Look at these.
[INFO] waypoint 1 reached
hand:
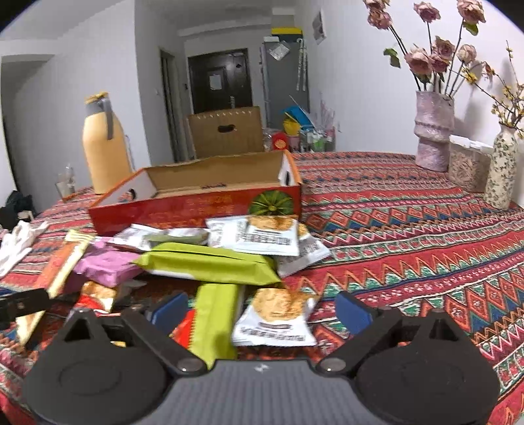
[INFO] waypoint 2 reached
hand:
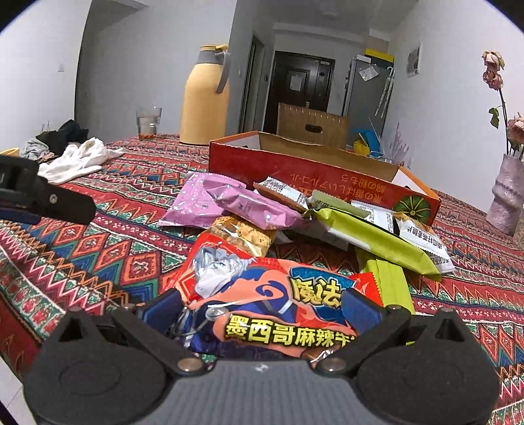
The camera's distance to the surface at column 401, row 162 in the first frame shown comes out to sixty-four centimetres.
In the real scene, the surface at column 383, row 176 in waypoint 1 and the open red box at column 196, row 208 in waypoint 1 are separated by forty-four centimetres, point to point.
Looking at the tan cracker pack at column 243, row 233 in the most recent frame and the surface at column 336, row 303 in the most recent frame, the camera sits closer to the surface at column 336, row 303 in the most recent frame.
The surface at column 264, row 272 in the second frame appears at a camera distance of fourteen centimetres.
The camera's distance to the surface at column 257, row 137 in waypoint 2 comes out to forty-nine centimetres.
